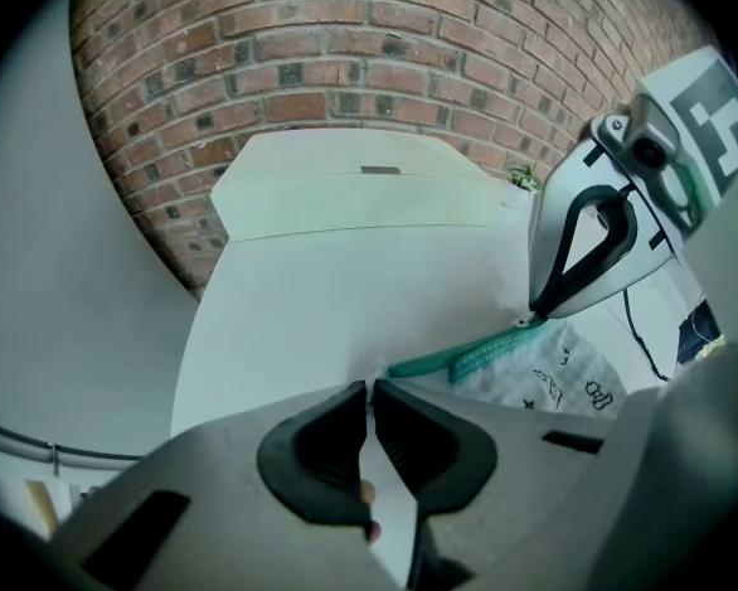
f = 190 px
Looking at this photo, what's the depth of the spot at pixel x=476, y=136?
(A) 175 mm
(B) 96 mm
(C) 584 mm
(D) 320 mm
D
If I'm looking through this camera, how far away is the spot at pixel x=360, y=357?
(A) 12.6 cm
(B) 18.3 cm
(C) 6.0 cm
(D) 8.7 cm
A
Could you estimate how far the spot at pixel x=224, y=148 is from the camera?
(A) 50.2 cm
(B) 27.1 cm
B
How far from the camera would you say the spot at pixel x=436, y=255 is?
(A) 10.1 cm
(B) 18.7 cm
B
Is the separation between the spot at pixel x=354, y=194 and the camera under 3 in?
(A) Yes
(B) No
B
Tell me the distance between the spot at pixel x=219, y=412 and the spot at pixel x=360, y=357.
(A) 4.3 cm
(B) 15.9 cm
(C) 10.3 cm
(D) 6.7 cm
C
